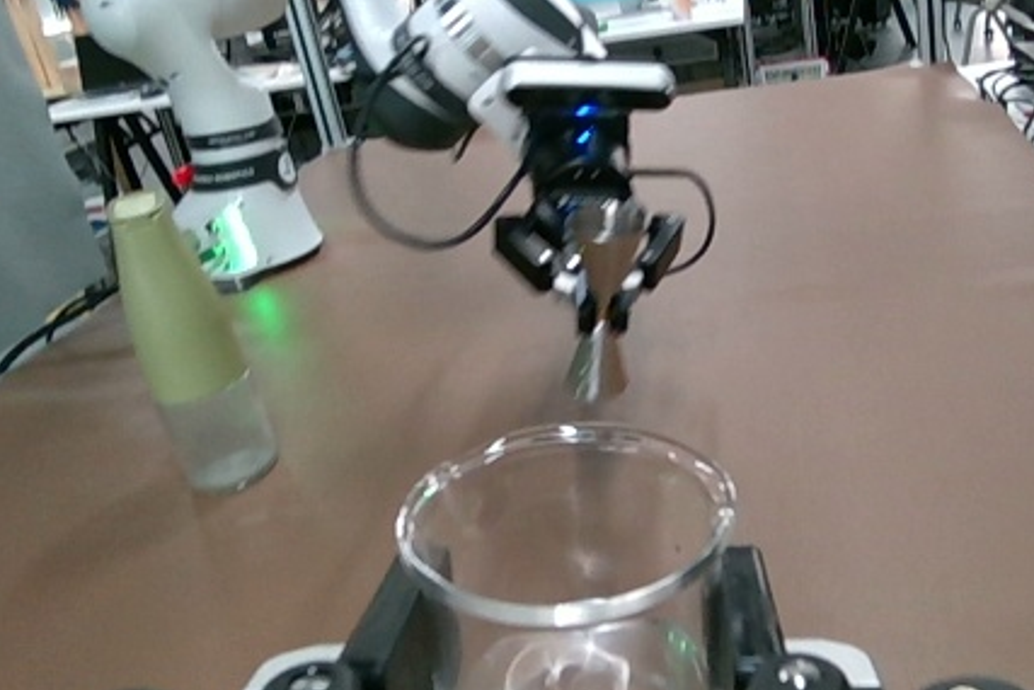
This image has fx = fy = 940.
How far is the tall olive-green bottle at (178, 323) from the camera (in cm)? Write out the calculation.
Actual span ≈ 24.3 cm
Endpoints: (127, 194), (242, 487)
Span in pixels = √((242 - 127)² + (487 - 194)²) = 315 px
Depth = focal length × actual span / span in pixels = 940 × 24.3 / 315 = 72.5 cm
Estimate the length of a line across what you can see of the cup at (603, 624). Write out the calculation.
Actual span ≈ 4.1 cm
Endpoints: (437, 624), (715, 624)
Span in pixels = 715 - 437 = 278 px
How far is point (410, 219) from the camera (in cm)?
132.9
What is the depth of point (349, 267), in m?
1.191
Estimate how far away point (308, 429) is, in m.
0.810
